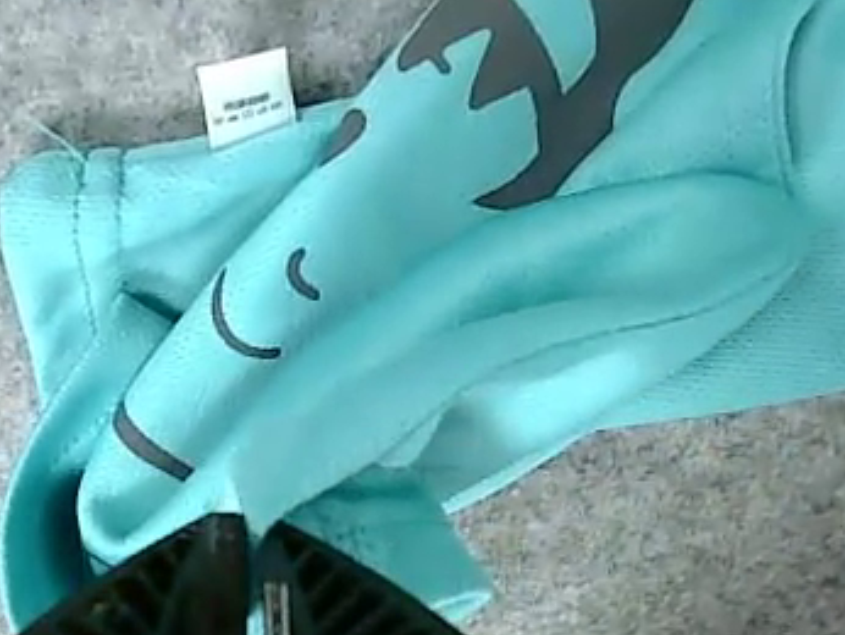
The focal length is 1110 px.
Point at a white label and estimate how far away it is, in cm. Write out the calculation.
Pixel: (245, 96)
Edge pixels: (203, 109), (291, 89)
Span in the image = √((291 − 203)² + (109 − 89)²) = 90 px
True span ≈ 1.5 cm
Distance from the camera = focal length × true span ÷ span in the image = 1110 × 1.5 ÷ 90 = 18.5 cm
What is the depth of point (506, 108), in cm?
16.4
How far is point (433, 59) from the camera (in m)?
0.165
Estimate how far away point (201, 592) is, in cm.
12.0
